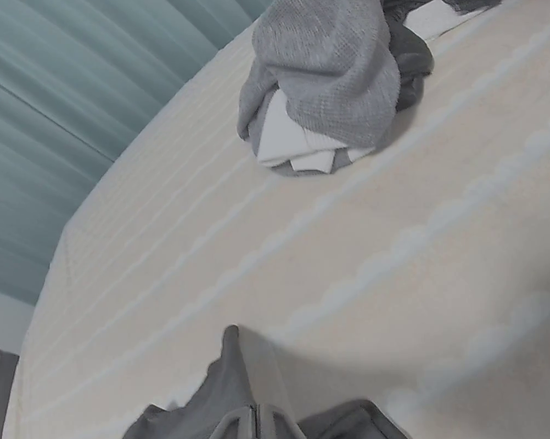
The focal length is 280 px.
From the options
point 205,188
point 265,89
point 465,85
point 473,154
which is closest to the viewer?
point 473,154

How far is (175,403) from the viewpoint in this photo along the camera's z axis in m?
0.204

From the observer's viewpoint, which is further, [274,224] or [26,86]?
[26,86]

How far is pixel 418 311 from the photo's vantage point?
0.481 ft

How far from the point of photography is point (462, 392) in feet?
0.362

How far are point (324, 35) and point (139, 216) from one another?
436 millimetres

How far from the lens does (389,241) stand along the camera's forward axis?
183 millimetres

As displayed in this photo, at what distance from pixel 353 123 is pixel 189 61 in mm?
1261

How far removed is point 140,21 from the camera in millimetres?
1040

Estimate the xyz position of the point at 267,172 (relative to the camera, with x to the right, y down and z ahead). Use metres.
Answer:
(-0.008, -0.051, 0.311)

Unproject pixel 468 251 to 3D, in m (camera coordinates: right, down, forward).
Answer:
(0.112, 0.015, 0.148)

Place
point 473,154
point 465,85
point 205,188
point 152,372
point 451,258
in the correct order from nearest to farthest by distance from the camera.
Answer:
point 451,258 → point 473,154 → point 465,85 → point 152,372 → point 205,188

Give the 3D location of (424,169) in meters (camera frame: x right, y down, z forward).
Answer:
(0.108, -0.038, 0.197)

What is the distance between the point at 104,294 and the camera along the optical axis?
429mm

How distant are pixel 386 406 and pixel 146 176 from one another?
651mm

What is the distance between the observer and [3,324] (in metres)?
1.608

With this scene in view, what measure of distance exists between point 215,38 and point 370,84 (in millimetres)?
1245

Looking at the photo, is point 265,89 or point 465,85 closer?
point 465,85

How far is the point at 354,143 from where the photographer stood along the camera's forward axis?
22.4 centimetres

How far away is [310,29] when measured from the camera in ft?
0.774

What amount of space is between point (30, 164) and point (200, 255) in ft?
5.283

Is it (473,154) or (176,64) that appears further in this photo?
(176,64)

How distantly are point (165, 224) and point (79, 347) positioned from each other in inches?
10.73
